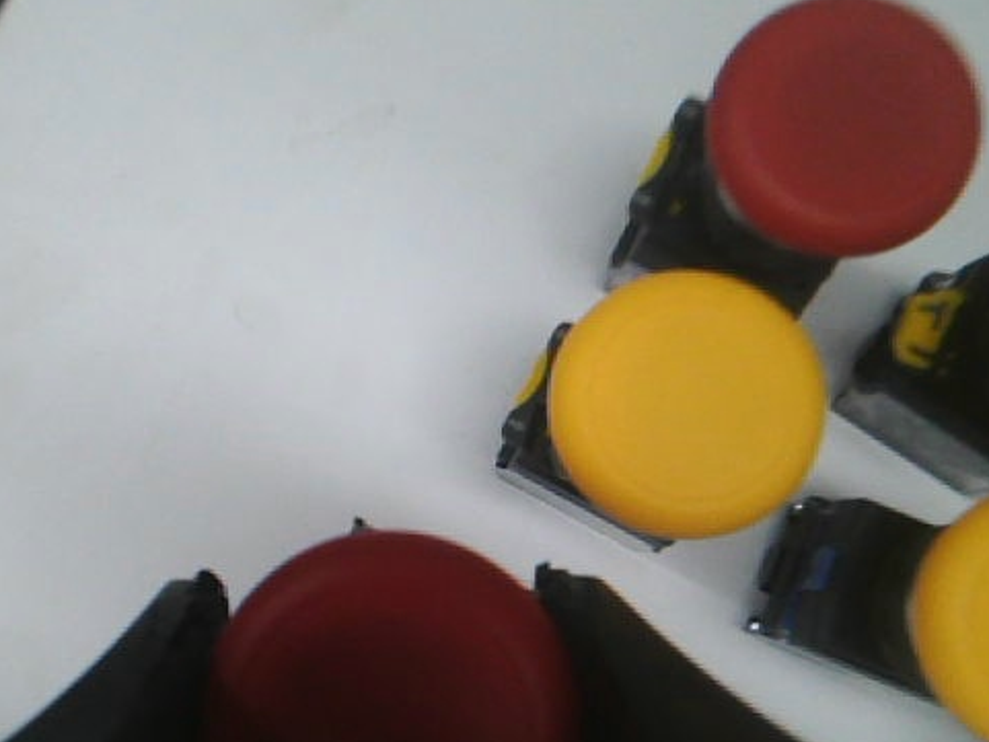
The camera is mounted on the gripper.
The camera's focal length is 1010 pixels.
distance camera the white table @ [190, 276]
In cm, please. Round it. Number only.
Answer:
23
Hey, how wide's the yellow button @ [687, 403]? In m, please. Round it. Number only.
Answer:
0.04
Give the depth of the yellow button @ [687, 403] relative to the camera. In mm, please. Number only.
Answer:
142
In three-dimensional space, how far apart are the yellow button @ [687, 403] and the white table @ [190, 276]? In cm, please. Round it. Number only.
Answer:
12
